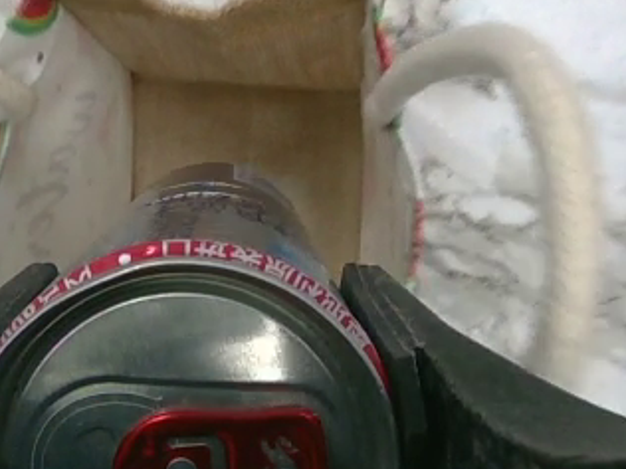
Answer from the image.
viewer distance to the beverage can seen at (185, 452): 9.2 cm
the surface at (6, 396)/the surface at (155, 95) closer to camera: the surface at (6, 396)
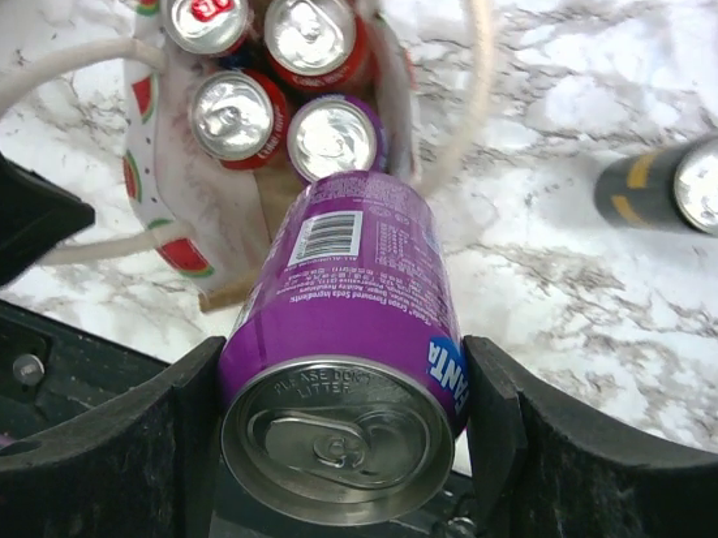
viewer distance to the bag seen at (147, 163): 31.5 cm
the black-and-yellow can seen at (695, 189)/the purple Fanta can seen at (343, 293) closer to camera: the purple Fanta can
